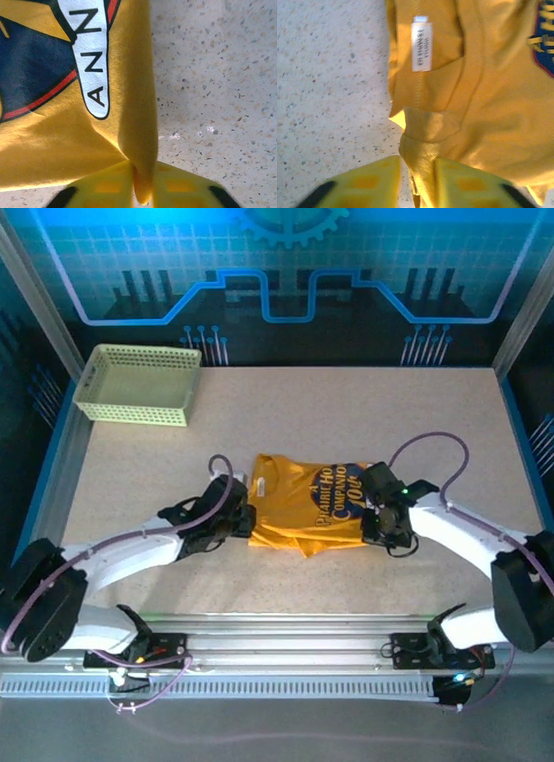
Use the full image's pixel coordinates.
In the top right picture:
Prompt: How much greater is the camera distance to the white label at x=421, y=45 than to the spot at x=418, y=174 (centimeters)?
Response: Around 5.3 centimetres deeper.

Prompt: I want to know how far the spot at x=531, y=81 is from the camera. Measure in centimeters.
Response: It's roughly 15.7 centimetres from the lens.

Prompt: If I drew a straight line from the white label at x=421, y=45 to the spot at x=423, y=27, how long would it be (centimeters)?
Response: It's about 1.5 centimetres.

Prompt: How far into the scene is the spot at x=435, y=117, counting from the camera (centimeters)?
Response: About 10.1 centimetres from the camera.

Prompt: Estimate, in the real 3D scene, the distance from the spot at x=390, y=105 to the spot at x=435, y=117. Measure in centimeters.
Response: My estimate is 6.9 centimetres.

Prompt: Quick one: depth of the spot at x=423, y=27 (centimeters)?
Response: It's about 14.0 centimetres away.

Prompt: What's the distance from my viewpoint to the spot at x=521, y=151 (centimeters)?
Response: I'd say 14.1 centimetres.

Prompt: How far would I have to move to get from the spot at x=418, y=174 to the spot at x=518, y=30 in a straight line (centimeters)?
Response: Roughly 16.5 centimetres.

